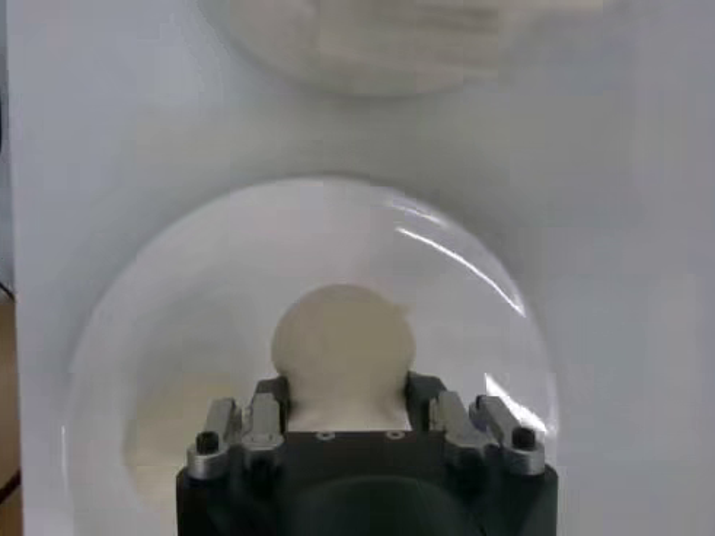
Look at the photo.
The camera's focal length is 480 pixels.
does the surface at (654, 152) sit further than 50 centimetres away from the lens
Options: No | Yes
No
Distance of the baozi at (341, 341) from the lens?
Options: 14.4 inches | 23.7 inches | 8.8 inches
8.8 inches
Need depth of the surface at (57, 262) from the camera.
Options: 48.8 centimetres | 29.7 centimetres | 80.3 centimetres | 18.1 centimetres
29.7 centimetres
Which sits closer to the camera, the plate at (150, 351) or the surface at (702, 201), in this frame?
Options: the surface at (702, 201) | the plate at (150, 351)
the plate at (150, 351)
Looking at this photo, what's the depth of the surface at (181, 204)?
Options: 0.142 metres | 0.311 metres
0.311 metres
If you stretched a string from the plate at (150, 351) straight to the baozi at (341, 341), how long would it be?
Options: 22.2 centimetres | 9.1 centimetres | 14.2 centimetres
14.2 centimetres
